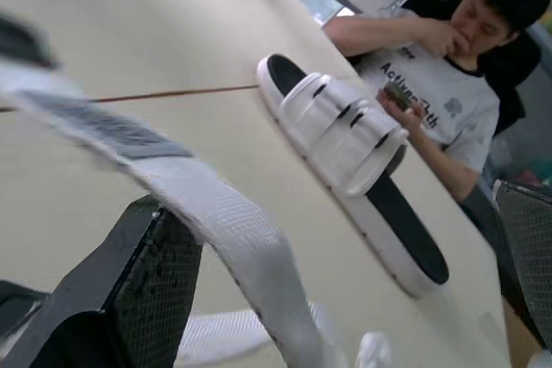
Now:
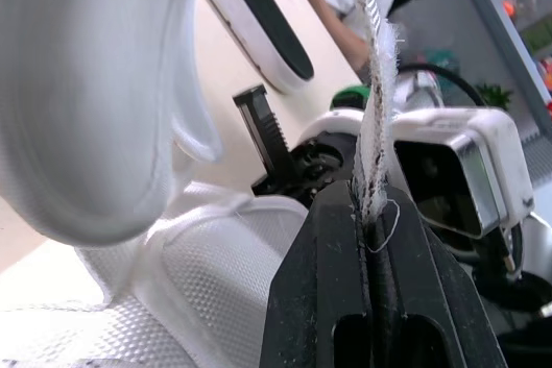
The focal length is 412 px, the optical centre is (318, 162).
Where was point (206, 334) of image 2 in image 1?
out of view
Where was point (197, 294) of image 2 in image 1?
out of view
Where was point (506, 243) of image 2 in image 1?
out of view
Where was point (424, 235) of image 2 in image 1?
on the gripper
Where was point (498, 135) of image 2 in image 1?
out of view
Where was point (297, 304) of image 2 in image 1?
on the gripper
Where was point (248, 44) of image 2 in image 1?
[384, 254]
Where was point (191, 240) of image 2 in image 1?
out of view
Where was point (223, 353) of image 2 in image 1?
out of view
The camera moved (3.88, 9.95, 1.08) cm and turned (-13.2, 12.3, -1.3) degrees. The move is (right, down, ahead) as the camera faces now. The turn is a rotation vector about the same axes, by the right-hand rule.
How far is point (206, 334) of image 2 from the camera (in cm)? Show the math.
In image 1: out of view, so can't triangulate
Depth ≈ 8.6 cm
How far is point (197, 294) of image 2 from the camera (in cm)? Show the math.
In image 1: out of view, so can't triangulate
Depth ≈ 9.3 cm
